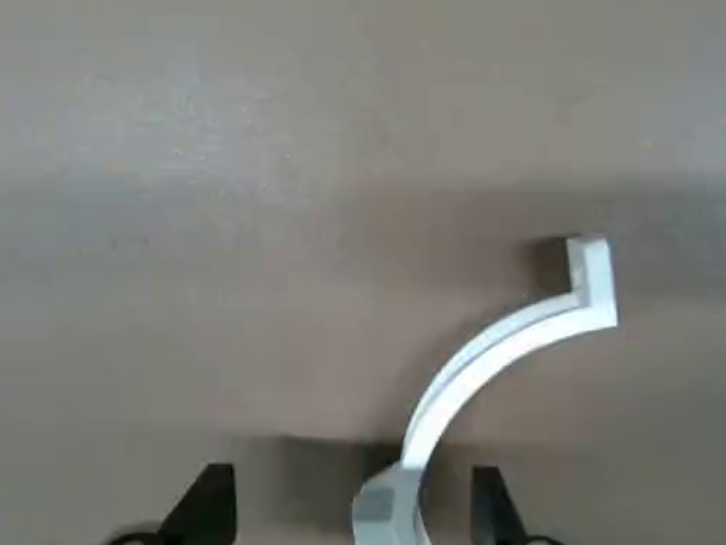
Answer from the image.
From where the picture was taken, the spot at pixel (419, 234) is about 156 millimetres away.
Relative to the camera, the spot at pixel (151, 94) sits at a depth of 162 millimetres.
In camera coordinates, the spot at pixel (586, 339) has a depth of 153 millimetres.
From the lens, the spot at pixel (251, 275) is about 164 millimetres away.
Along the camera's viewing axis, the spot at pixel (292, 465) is 171 millimetres out.
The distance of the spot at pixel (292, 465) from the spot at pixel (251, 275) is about 59 millimetres.
